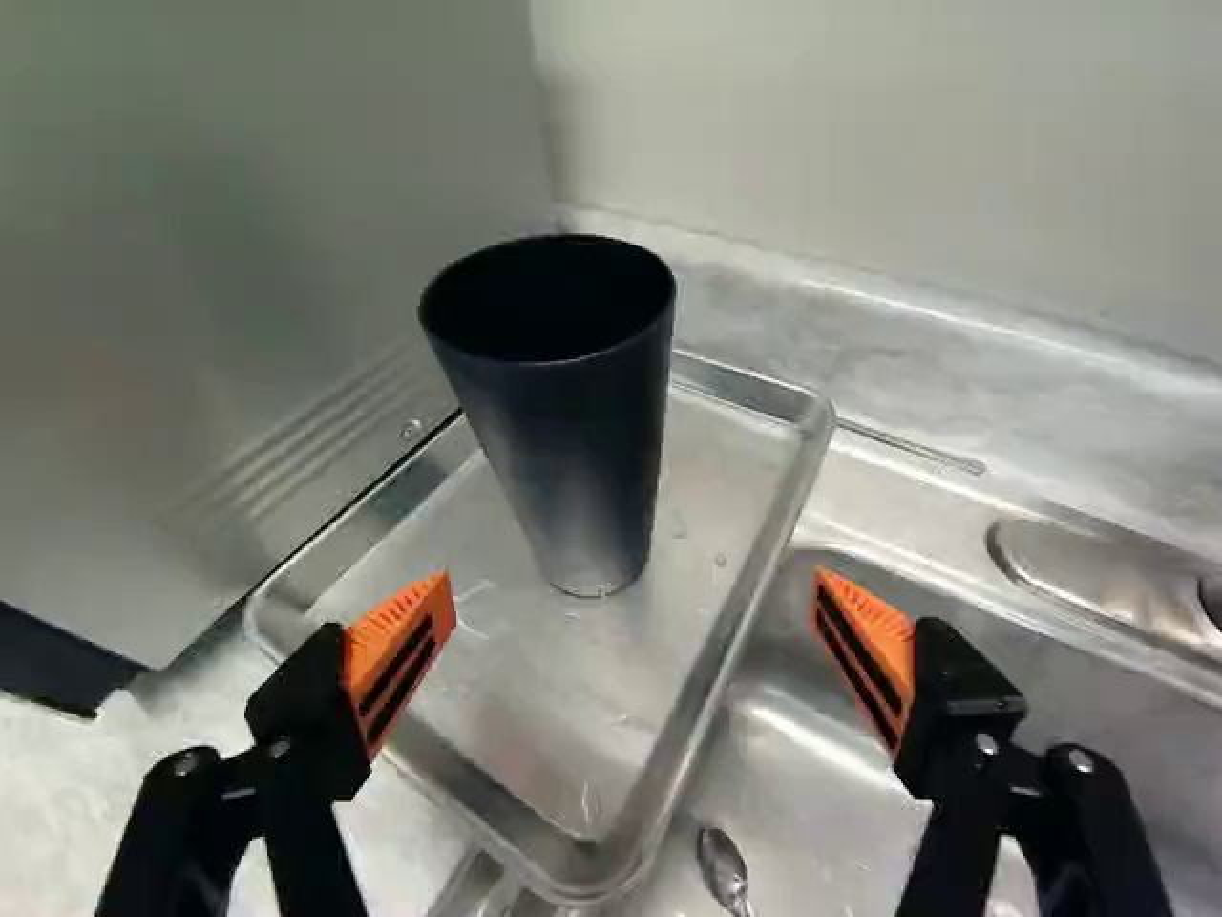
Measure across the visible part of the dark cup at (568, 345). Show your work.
Real size ≈ 13.7 cm
Edge pixels: (518, 242), (652, 516)
Size in pixels = sqrt((652 - 518)^2 + (516 - 242)^2) = 305 px
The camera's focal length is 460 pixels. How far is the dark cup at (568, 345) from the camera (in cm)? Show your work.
Depth = focal length * real size / size in pixels = 460 * 13.7 / 305 = 20.7 cm
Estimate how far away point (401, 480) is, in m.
0.297
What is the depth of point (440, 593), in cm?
17.5
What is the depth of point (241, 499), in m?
0.216
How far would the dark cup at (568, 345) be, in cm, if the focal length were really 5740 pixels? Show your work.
Depth = focal length * real size / size in pixels = 5740 * 13.7 / 305 = 257.8 cm
